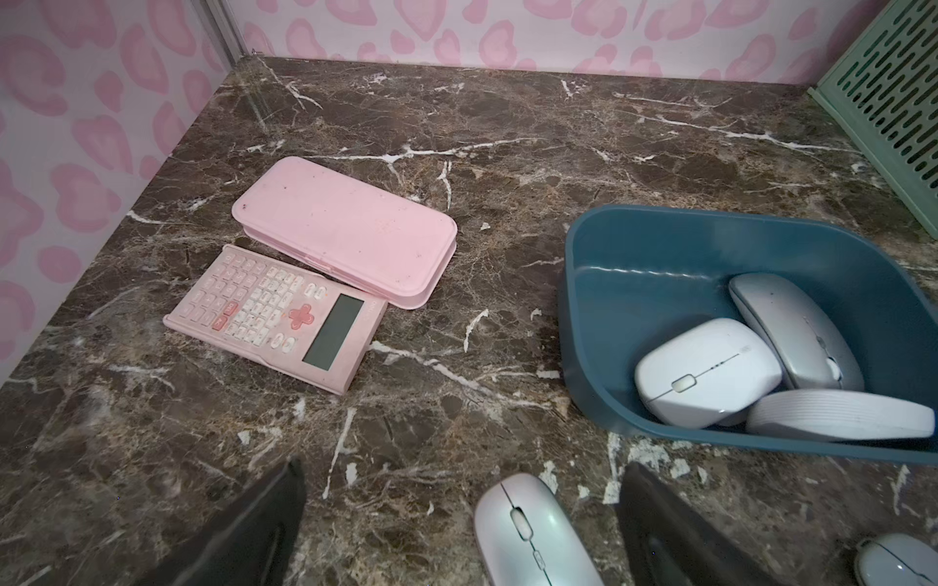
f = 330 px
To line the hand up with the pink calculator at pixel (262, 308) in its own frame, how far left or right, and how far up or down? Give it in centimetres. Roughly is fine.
Left 16 centimetres, down 4 centimetres
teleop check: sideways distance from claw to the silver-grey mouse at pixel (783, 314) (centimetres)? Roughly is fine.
Right 26 centimetres
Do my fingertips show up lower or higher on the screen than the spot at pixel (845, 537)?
Higher
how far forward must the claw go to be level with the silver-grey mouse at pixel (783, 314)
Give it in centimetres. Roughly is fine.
16 centimetres
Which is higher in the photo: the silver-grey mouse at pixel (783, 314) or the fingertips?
The silver-grey mouse at pixel (783, 314)
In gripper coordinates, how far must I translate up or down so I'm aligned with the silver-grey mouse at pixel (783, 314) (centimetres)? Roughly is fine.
Down 4 centimetres
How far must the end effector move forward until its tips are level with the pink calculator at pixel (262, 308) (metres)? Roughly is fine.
0.17 metres
